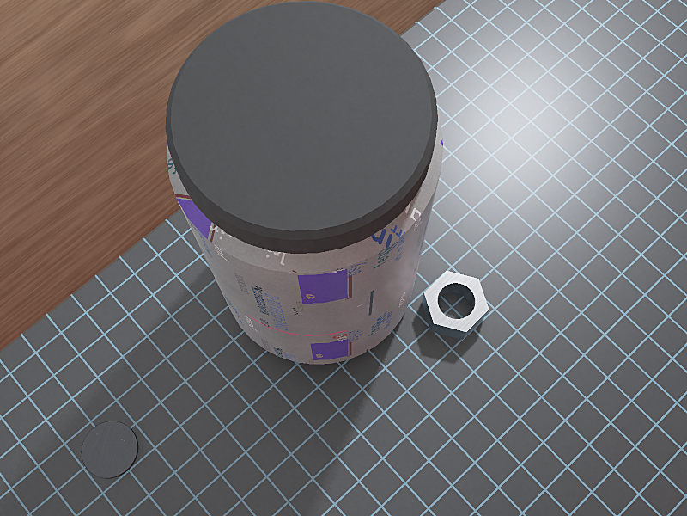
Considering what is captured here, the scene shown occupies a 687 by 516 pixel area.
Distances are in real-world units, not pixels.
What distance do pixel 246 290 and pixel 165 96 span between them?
19.84 inches

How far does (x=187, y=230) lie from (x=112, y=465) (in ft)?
0.369

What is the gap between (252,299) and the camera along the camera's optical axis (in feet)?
0.930

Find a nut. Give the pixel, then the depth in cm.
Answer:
[459,287], 36.7 cm

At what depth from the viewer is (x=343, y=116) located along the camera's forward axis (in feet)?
0.781

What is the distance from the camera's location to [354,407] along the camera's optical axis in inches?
14.03

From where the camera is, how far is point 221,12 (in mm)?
703

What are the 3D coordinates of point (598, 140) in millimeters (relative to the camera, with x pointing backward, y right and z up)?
(-401, 127, 58)

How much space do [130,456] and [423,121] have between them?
0.667 feet

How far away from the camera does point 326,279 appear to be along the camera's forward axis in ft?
0.821

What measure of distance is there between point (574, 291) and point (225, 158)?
205mm

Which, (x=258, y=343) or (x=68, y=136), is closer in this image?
(x=258, y=343)

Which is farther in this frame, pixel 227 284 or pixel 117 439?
pixel 117 439

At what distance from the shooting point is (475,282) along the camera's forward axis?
36.2 centimetres

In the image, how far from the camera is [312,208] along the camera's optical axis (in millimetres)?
228

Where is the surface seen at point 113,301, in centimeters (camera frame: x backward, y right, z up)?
(-37.4, -10.7, -2.0)

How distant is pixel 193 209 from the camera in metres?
0.247

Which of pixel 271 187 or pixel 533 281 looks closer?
pixel 271 187
